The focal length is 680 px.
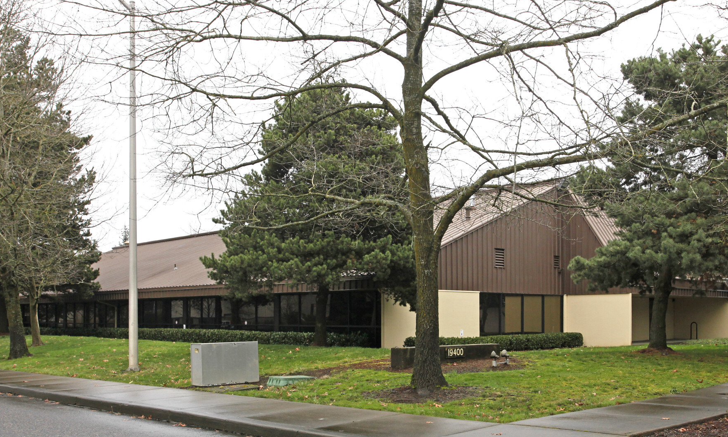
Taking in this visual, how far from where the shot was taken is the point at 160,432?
978 centimetres

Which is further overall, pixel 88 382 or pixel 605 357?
pixel 605 357

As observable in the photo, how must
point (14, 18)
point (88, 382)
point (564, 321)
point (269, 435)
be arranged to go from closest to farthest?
point (269, 435)
point (88, 382)
point (14, 18)
point (564, 321)

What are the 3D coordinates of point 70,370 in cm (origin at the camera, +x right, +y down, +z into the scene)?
(-844, 436, 1934)

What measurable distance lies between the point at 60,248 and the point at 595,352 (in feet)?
58.0

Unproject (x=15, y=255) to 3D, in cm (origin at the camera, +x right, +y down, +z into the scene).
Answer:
(-1192, 125, 2300)

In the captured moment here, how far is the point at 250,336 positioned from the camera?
2643cm

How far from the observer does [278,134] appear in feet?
67.5

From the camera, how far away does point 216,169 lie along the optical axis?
12745 mm

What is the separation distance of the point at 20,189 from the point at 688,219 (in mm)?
18828

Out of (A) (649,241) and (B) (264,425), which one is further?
(A) (649,241)

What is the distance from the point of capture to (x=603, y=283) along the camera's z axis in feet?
67.4

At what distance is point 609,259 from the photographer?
19.6 meters

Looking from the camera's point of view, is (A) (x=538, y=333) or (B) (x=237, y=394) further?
(A) (x=538, y=333)

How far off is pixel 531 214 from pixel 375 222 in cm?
1029

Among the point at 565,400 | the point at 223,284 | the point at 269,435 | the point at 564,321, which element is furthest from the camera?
the point at 564,321

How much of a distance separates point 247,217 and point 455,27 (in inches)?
322

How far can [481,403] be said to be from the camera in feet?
36.6

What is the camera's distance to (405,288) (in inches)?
860

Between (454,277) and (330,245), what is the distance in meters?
6.91

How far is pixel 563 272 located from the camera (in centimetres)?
3179

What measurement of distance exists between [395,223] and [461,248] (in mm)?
5947

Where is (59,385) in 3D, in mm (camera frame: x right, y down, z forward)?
(-6985, 3831, 15434)
